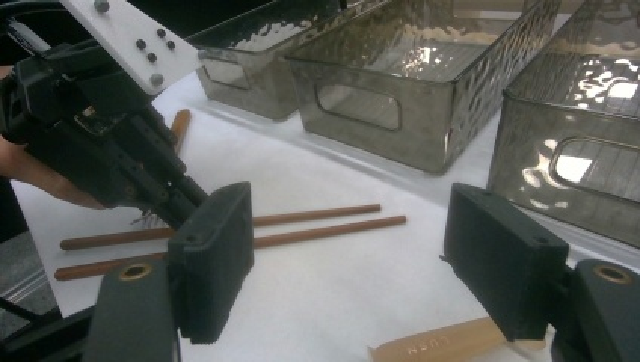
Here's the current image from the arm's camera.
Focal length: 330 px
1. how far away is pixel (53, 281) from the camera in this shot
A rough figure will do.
237mm
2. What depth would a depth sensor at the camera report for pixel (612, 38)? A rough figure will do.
329mm
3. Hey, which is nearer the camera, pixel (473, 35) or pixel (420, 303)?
Pixel (420, 303)
